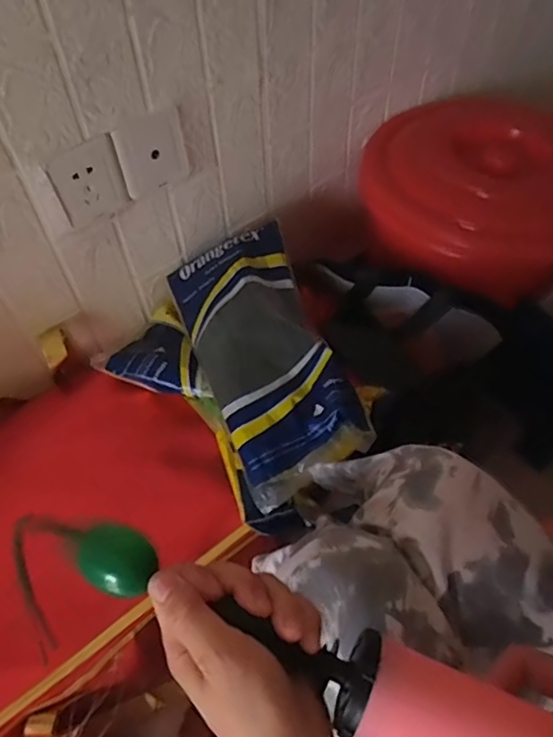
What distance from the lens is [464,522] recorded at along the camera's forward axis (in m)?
0.394

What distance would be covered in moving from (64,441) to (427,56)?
703 millimetres

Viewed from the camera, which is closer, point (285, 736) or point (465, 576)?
point (285, 736)

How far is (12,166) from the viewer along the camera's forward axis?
1.704ft

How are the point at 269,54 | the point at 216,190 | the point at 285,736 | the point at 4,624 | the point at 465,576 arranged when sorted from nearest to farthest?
the point at 285,736, the point at 465,576, the point at 4,624, the point at 269,54, the point at 216,190

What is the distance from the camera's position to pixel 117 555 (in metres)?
0.298

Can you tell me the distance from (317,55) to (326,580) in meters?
0.591

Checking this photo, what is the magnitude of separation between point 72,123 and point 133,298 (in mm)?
239

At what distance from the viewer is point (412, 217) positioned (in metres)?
0.672

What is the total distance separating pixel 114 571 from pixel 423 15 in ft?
2.471

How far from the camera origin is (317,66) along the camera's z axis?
2.174ft

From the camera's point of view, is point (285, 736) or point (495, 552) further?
point (495, 552)

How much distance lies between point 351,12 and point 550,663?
2.203 ft

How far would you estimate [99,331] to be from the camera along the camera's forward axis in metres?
0.714

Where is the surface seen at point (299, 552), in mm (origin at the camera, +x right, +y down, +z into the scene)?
(17, 136, 402)

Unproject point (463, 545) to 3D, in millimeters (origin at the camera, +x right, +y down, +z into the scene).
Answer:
(135, 127, 390)

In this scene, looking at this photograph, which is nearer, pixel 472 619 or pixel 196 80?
pixel 472 619

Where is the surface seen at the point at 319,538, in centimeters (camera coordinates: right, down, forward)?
(3.1, 12.5, 39.9)

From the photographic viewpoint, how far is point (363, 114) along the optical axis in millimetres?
766

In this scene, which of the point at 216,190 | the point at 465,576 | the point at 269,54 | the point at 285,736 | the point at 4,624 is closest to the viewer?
the point at 285,736

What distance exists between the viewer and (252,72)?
0.617 meters

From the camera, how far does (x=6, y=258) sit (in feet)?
1.881

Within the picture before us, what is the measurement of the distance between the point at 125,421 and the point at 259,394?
0.581 ft
